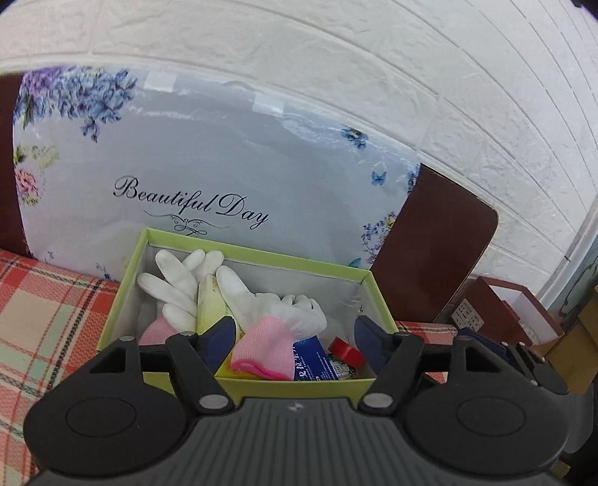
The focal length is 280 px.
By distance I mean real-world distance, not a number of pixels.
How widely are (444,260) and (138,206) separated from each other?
16.74 inches

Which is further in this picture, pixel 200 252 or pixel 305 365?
pixel 200 252

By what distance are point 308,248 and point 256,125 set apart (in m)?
0.155

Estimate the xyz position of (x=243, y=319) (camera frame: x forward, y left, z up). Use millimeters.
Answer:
(260, 50, -64)

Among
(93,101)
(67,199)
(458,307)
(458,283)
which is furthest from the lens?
(458,307)

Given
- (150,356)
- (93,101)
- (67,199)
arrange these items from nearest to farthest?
(150,356) < (93,101) < (67,199)

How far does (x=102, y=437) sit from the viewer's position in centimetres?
3.8

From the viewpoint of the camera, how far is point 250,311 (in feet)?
0.862

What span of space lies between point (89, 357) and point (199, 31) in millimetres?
341

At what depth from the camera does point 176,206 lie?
0.891 ft

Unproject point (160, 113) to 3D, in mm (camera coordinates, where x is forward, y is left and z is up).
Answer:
(214, 125, 130)

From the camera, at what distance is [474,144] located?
1.001ft

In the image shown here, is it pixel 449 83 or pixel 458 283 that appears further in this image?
pixel 458 283

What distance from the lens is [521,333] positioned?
1.083 feet

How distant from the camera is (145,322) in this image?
0.247m

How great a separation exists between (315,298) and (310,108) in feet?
0.751

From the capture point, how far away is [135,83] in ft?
0.627

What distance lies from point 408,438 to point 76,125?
1.086ft

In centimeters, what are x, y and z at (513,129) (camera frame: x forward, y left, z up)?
(29.4, -33.4, 18.8)

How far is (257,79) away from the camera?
23.3 cm

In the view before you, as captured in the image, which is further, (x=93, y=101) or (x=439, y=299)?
(x=439, y=299)

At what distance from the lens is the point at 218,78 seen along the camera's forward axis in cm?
22.1

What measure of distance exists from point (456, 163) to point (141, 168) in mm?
385
